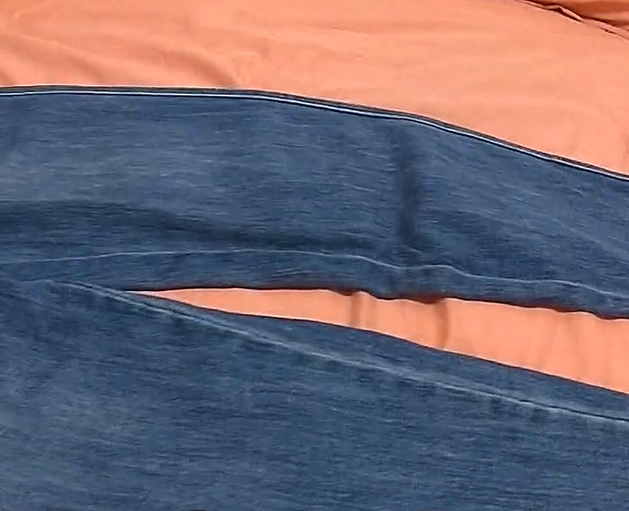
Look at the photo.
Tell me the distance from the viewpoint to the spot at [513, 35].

approximately 71.7 cm

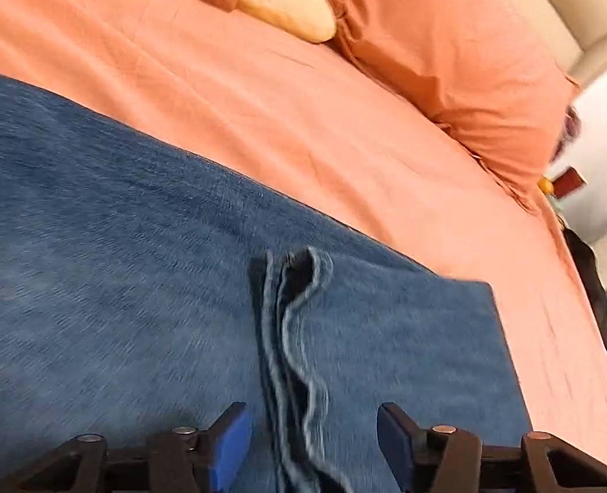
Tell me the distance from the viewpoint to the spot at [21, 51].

approximately 19.5 cm

